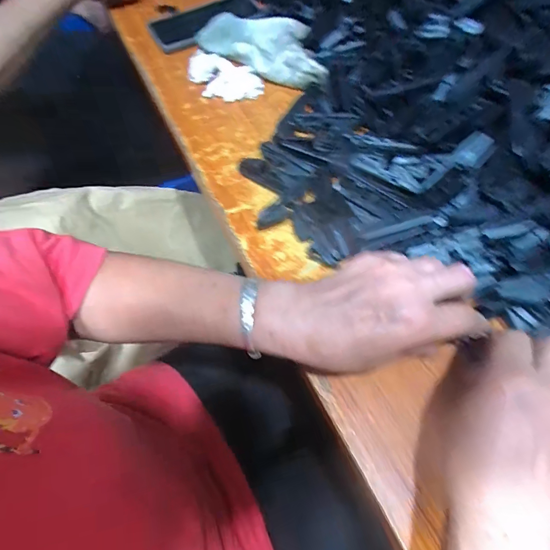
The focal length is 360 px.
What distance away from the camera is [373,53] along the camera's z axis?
466 mm

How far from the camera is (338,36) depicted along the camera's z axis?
0.483m

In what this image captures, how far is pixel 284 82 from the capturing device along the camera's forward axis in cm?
47.7

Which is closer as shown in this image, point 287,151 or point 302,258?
point 302,258

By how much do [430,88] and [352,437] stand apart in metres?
0.344

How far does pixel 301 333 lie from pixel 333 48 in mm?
417

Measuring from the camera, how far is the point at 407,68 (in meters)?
0.415

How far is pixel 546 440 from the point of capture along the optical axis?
197mm

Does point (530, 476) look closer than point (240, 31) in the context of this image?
Yes

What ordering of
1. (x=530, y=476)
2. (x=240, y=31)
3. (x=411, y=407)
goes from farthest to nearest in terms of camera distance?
1. (x=240, y=31)
2. (x=411, y=407)
3. (x=530, y=476)

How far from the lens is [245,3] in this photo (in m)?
0.596

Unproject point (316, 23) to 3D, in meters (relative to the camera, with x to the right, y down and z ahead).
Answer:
(0.058, -0.353, 0.512)

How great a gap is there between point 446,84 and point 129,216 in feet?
1.947

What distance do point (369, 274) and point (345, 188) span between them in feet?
0.396

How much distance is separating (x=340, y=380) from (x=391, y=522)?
0.098 meters

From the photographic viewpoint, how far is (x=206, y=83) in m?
0.479

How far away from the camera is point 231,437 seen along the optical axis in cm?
48.8

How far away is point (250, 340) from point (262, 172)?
0.209 m

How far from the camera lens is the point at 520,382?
0.208m

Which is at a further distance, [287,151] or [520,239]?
[287,151]

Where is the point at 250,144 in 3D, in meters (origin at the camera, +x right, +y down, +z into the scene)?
(-0.028, -0.152, 0.427)

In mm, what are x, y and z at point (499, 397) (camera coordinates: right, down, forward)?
(130, 71, 211)

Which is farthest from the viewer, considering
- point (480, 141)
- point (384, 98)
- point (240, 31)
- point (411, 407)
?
point (240, 31)
